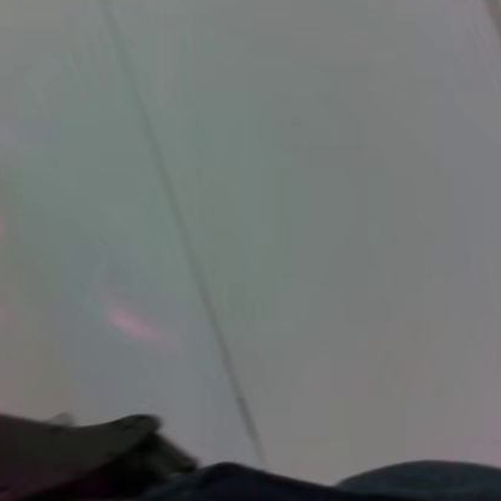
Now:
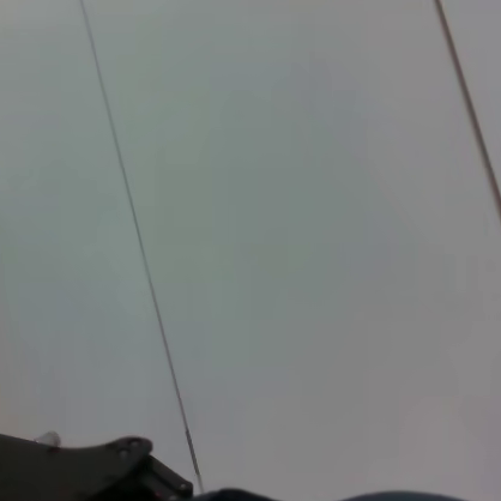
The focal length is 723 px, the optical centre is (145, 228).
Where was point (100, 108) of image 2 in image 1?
[100, 80]
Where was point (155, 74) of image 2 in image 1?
[153, 40]
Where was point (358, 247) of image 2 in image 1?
[372, 202]
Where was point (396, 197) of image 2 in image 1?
[408, 146]
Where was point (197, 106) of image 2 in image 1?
[198, 69]
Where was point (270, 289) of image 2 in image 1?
[284, 251]
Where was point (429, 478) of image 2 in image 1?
[458, 432]
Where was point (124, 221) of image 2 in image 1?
[132, 193]
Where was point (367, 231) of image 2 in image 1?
[380, 185]
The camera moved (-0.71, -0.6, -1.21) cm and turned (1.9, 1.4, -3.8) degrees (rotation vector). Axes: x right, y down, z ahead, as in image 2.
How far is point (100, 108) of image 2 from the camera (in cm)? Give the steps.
Same point in image 1: (100, 80)
Lens distortion: small
With the camera's turn undone = (100, 80) rotated by (-1.9, -1.4, 3.8) degrees = (92, 101)
Shift in x = 92 − 100 = -8 px, too small to triangulate
Depth by eye ≈ 79.5 cm
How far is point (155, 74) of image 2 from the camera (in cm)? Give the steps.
Same point in image 1: (153, 40)
Lens distortion: small
With the camera's turn undone = (153, 40) rotated by (-1.9, -1.4, 3.8) degrees = (147, 66)
Shift in x = 147 − 155 = -8 px, too small to triangulate
Depth by eye ≈ 71.5 cm
